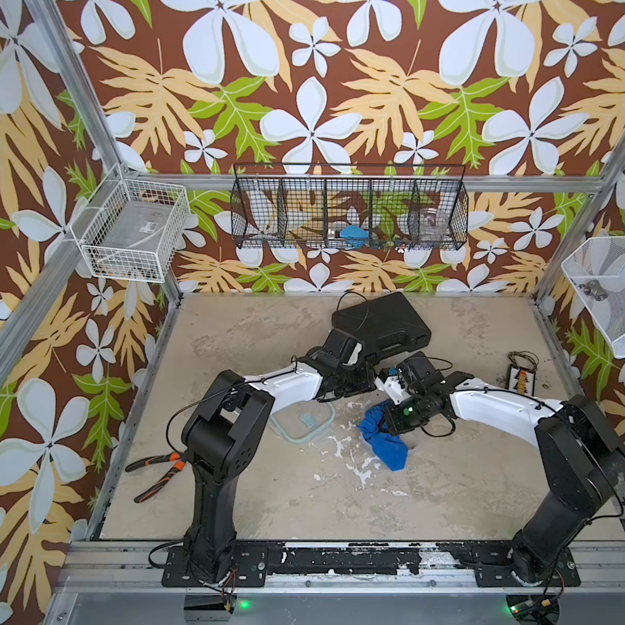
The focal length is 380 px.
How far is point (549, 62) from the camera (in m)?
0.762
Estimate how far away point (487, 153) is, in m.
0.915
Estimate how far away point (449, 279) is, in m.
1.220
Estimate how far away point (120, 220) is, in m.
0.890
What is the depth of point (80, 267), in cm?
80.5
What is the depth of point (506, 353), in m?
1.083
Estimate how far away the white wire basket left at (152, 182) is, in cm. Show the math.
Edge pixels: (119, 179), (185, 184)
Actual size: about 15.0 cm
Apparent size = sqrt((185 - 119)^2 + (184 - 179)^2) = 66 px
Distance from the camera = focal length * actual size / apparent size = 380 * 15.0 / 66 = 86.4 cm
